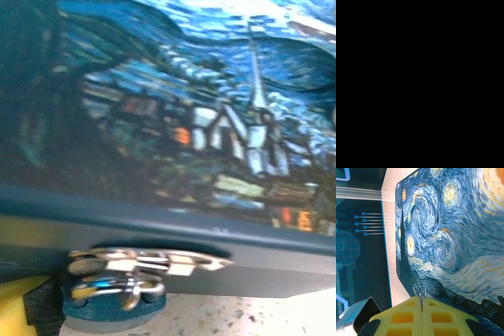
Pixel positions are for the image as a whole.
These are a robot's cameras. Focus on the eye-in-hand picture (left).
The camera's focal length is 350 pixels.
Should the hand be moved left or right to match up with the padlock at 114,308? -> Left
